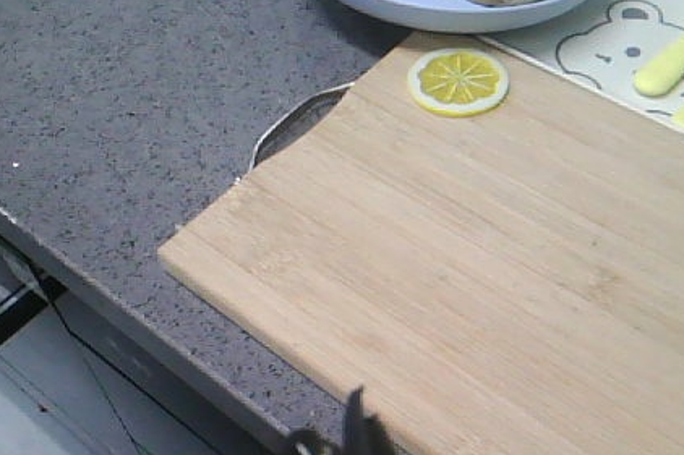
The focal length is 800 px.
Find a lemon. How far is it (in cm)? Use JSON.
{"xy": [456, 81], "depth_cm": 46.8}
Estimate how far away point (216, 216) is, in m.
0.416
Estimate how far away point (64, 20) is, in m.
0.547
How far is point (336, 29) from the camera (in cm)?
53.1
